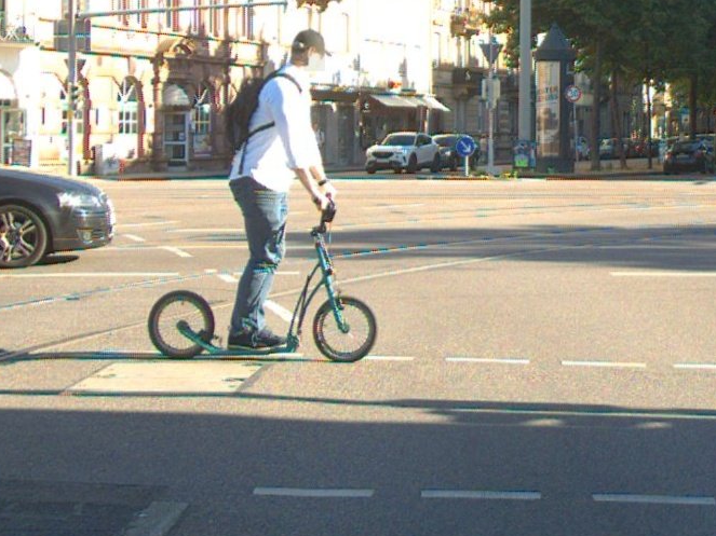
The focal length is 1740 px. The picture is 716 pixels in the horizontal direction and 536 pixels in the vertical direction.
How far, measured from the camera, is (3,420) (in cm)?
852

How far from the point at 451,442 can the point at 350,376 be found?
1890 millimetres

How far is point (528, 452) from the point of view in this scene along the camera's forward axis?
7.85 m

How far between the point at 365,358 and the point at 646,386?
1.84 meters

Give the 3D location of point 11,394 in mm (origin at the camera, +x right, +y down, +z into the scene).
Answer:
(-1780, 614, 9359)

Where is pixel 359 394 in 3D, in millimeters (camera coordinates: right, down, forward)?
(10, 642, 9447)

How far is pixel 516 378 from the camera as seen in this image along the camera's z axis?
991cm

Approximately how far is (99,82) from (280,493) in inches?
2283

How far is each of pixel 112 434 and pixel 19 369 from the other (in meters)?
2.18

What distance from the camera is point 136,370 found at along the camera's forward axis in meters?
10.3

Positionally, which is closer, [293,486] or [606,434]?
[293,486]

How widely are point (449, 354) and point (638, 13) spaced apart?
61990mm

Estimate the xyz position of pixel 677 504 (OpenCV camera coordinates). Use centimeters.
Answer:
(126, 89, 690)

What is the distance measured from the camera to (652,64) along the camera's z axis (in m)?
78.4

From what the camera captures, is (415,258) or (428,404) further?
(415,258)

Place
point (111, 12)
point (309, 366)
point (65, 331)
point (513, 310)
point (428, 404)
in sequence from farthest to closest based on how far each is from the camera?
point (111, 12), point (513, 310), point (65, 331), point (309, 366), point (428, 404)

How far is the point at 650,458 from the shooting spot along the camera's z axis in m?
7.78

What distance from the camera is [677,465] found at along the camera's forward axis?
25.1ft

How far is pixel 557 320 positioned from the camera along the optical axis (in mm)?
12913

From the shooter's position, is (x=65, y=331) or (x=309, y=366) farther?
(x=65, y=331)

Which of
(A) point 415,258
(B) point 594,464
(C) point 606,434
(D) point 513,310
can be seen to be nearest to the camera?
(B) point 594,464

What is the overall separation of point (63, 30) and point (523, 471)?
53.6 meters

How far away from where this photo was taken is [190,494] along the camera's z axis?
713cm
